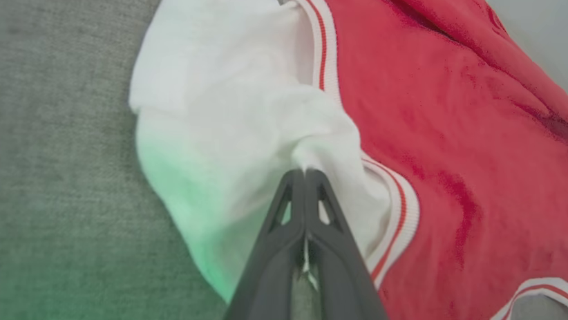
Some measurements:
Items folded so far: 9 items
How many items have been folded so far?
9 items
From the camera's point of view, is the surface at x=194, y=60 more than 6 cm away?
yes
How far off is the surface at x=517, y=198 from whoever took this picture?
around 20.3 cm
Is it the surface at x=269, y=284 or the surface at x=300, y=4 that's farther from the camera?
the surface at x=300, y=4
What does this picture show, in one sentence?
A dark gripper is at a piece of white fabric that lies beside a red garment with striped trim.
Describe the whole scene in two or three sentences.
A white cloth and a red garment with white and red striped edging lie on a grey, woven-looking surface. The dark jaws of a gripper reach in from the bottom and meet at the white cloth. A greenish tint covers the lower left of the view.
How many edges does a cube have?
12 edges
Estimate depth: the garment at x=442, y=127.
around 18.6 cm
